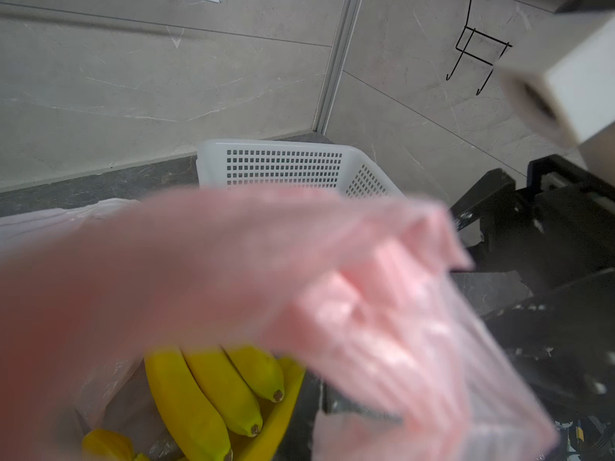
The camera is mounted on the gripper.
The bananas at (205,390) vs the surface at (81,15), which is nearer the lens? bananas at (205,390)
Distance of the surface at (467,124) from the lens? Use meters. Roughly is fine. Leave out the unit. 0.60
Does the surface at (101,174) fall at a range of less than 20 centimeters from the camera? No.
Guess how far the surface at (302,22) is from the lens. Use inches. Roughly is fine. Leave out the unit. 25
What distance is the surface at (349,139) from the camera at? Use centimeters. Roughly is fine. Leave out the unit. 86
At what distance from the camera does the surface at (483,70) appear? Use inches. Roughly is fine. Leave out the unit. 21
